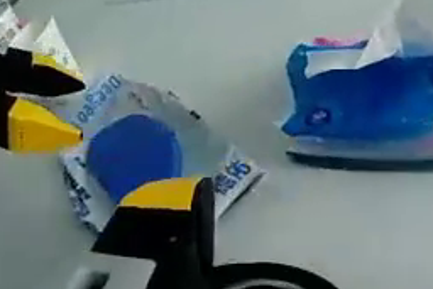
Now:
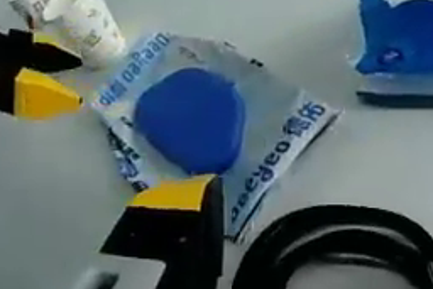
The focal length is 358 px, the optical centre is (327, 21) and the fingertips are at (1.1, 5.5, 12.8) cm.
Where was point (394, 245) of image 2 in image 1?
out of view
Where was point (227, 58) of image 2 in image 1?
[169, 107]
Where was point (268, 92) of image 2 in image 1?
[202, 145]
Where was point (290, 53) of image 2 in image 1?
[229, 104]
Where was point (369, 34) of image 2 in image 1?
[298, 94]
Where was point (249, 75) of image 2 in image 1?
[187, 126]
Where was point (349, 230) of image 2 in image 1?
[268, 286]
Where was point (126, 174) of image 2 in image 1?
[78, 213]
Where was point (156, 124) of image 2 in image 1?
[105, 166]
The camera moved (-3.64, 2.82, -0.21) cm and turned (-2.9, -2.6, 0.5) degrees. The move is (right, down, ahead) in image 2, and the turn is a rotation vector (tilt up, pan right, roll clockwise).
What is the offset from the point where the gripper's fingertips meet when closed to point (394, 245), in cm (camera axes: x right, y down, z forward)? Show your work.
Same point in image 1: out of view, so can't triangulate
Depth by eye ≈ 15.6 cm
Right of the camera ≈ 3.5 cm
Down from the camera ≈ 11.6 cm
From the fingertips = (right, down, depth) - fingertips = (3.5, 11.6, 15.6) - (1.1, 5.5, 12.8) = (2.4, 6.1, 2.8) cm
Would closing now pinch that exact spot? no
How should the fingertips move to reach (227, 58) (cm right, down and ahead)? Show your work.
Same point in image 1: (169, 107)
Lens distortion: too large to triangulate
Depth by eye ≈ 28.7 cm
Right of the camera ≈ -8.2 cm
Down from the camera ≈ 3.1 cm
From the fingertips = (right, down, depth) - fingertips = (-8.2, 3.1, 28.7) - (1.1, 5.5, 12.8) = (-9.3, -2.4, 15.9) cm
Would closing now pinch that exact spot? no
